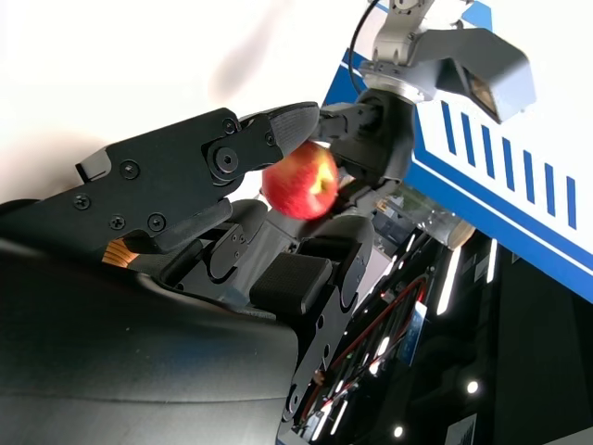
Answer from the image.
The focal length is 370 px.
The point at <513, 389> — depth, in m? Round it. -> About 2.48 m.
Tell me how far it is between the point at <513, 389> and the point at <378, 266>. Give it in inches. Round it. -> About 68 in.
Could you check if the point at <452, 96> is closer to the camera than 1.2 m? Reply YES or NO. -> YES.
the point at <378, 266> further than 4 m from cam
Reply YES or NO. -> NO.
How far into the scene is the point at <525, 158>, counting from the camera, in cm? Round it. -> About 96 cm.
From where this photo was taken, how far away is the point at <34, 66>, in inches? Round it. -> About 7 in.
